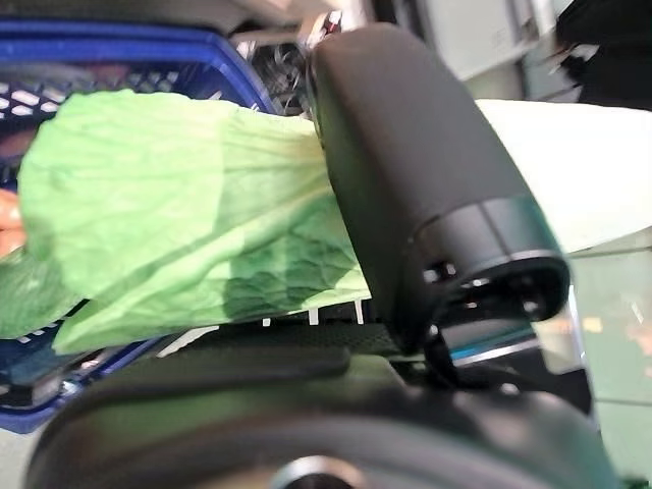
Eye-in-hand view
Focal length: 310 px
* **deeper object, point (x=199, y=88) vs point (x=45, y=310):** point (x=199, y=88)
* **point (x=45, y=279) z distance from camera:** 343 millimetres
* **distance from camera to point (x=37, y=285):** 338 millimetres
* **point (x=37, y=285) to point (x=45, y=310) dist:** 29 millimetres
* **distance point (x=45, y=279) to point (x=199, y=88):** 317 millimetres
